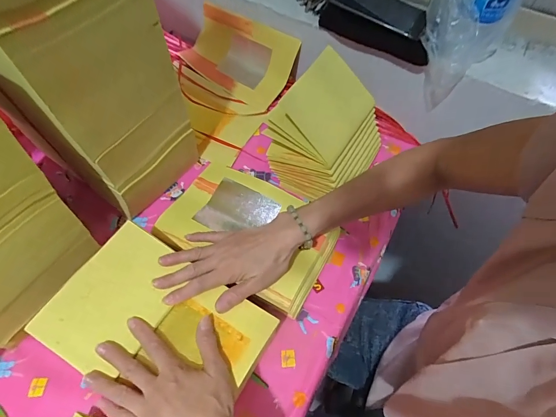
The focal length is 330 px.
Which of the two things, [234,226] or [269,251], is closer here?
[269,251]

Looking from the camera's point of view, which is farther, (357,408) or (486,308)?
(357,408)

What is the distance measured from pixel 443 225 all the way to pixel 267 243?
503mm

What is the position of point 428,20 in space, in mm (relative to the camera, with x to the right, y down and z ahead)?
(235, -294, 519)

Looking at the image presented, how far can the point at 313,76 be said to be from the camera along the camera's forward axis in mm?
478

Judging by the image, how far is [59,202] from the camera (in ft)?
1.281

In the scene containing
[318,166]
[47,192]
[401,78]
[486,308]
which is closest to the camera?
[486,308]

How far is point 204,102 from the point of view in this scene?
2.173ft

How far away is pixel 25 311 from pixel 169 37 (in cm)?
58.9

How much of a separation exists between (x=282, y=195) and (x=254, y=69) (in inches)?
12.73

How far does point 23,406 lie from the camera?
401 millimetres

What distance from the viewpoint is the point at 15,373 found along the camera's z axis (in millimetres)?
420

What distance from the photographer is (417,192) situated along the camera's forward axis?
0.410 m

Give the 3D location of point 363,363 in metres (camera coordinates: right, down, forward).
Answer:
(0.148, 0.268, 0.570)

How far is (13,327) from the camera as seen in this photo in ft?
1.351

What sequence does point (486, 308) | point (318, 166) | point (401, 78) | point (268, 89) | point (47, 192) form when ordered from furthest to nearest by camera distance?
point (268, 89)
point (401, 78)
point (318, 166)
point (47, 192)
point (486, 308)

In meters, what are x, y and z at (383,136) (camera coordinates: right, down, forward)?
(0.200, -0.137, 0.625)

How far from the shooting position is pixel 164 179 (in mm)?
603

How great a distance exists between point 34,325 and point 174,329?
0.151m

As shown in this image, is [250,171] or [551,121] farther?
[250,171]

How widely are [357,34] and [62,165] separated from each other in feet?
1.823

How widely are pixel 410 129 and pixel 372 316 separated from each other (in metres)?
0.351

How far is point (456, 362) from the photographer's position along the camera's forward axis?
27.6cm
